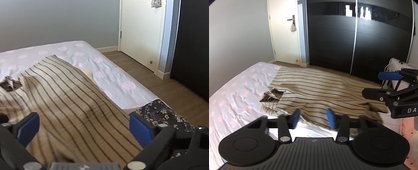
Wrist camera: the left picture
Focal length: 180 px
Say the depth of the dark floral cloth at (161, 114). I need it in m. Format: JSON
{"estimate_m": 0.532}
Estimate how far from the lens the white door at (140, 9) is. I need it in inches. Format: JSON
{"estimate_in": 77.1}
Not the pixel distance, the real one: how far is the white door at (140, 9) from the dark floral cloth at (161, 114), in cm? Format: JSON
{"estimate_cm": 175.6}
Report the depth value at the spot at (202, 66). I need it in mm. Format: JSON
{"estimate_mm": 1473}
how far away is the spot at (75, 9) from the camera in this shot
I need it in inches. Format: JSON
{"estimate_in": 80.6}
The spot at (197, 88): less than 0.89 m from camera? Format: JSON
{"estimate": false}
